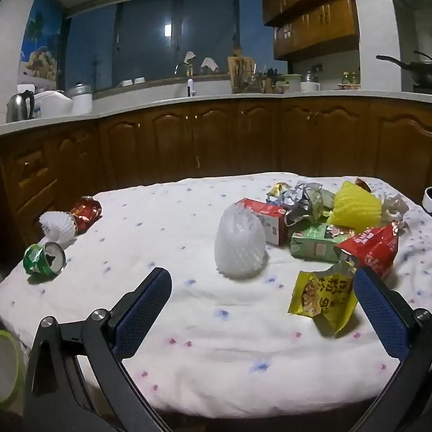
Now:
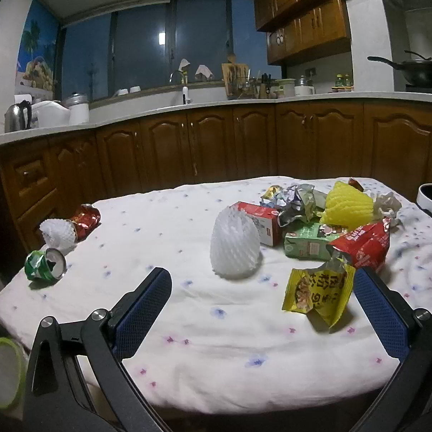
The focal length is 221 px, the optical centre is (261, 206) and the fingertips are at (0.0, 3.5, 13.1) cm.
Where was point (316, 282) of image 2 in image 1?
[325, 287]
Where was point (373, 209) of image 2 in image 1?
[381, 211]
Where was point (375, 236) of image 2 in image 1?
[384, 240]
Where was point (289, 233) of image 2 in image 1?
[296, 232]
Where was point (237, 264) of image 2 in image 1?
[242, 263]
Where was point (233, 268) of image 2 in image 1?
[238, 268]
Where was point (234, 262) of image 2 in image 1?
[239, 261]
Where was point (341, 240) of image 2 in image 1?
[350, 242]
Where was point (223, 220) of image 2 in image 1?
[228, 217]
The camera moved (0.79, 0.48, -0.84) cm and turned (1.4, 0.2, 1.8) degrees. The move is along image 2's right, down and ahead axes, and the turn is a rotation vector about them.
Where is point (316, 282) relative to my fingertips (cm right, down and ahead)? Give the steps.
In image 1: (325, 287)
Lens distortion: too large to triangulate
Estimated depth ~ 18.1 cm
Right of the camera ~ 4.8 cm
Down from the camera ~ 6.7 cm
Offset = (right, down, depth) - fingertips = (4.8, 6.7, 18.1) - (0.0, 3.5, 13.1) = (4.8, 3.2, 5.0) cm
Between the fingers? no
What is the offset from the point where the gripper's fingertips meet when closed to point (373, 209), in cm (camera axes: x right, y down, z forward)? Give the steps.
In image 1: (381, 211)
Lens distortion: too large to triangulate
Estimated depth ~ 28.8 cm
Right of the camera ~ 16.0 cm
Down from the camera ~ 0.4 cm
Offset = (right, down, depth) - fingertips = (16.0, 0.4, 28.8) - (0.0, 3.5, 13.1) = (16.0, -3.1, 15.7) cm
Between the fingers? no
